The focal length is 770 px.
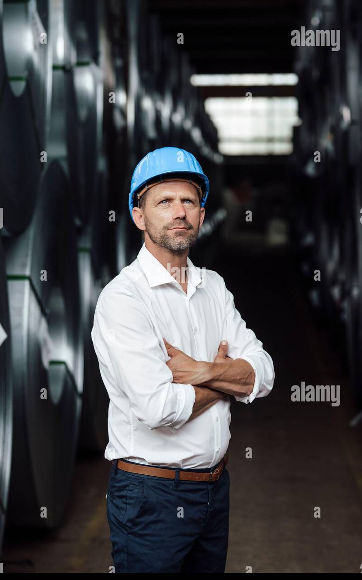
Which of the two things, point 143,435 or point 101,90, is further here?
point 101,90

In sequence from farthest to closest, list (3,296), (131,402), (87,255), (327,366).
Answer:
(327,366), (87,255), (3,296), (131,402)

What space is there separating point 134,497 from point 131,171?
3.63 meters

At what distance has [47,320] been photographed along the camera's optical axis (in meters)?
3.52

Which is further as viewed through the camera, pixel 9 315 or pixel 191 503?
pixel 9 315

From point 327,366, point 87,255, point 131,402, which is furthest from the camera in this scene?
point 327,366

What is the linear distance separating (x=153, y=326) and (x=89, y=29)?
2.49m

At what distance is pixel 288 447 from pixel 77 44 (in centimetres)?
276

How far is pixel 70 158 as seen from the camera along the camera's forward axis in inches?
141

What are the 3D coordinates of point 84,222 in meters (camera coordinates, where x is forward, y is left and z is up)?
(4.05, 0.51, 0.36)

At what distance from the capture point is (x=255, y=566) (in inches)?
129

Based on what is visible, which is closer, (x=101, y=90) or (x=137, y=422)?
(x=137, y=422)

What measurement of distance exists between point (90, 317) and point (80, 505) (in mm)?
990

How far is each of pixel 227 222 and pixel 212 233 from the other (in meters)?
5.31

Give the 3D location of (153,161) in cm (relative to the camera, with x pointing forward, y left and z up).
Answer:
(206, 7, 34)

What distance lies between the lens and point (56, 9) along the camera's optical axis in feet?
11.0

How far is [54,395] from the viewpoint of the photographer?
3.54 metres

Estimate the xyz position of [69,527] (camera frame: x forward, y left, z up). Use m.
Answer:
(3.71, 0.54, -1.15)

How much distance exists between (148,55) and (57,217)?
148 inches

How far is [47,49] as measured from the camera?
310cm

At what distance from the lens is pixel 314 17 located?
7011mm

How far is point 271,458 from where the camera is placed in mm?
4725

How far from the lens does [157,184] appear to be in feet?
6.80
